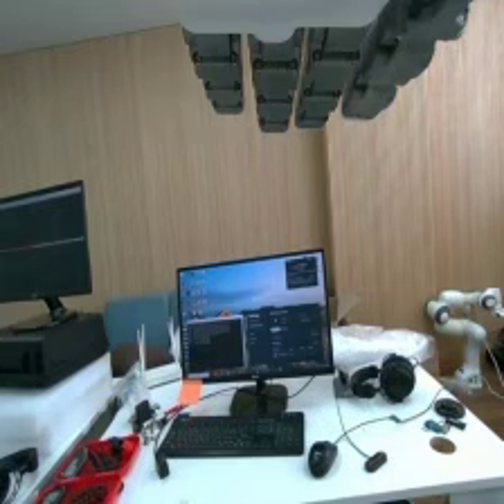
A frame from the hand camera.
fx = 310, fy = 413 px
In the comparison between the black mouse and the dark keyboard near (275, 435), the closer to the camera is the black mouse.
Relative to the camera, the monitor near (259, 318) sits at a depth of 108.9 centimetres.
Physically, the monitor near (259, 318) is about 52.5 centimetres in length.
